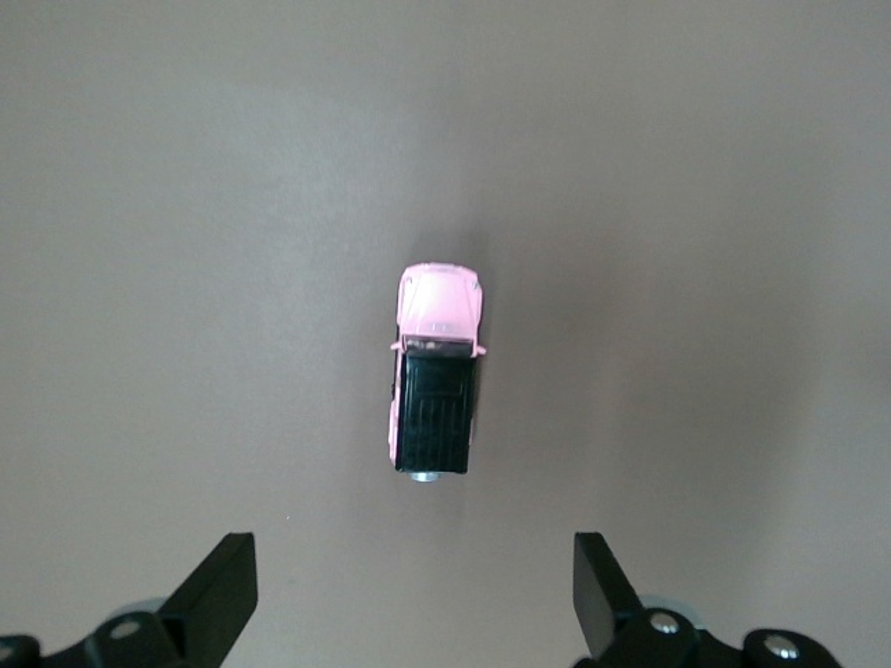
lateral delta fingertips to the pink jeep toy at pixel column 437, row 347 0.3 centimeters right.
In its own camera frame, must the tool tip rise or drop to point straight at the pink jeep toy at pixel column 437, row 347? Up.
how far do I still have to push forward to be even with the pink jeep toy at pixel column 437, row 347 Around 15.4 centimeters.
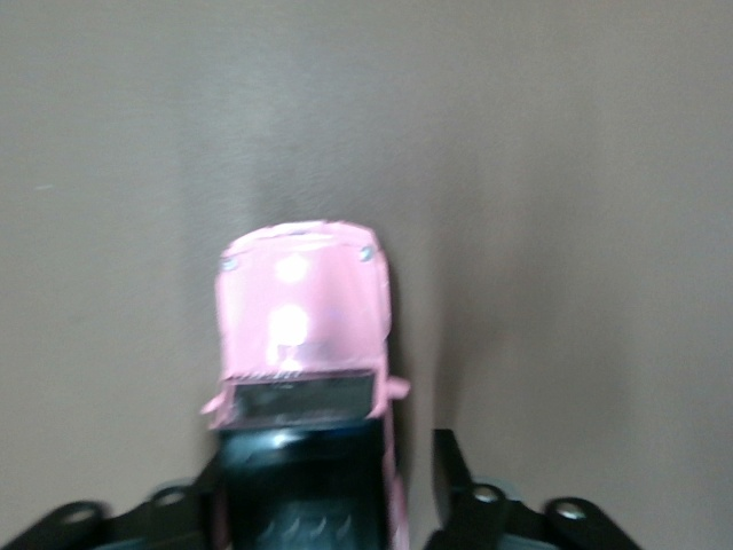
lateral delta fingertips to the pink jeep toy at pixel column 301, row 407 0.7 centimeters left.
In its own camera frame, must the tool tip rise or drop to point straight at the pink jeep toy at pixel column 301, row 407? Up.
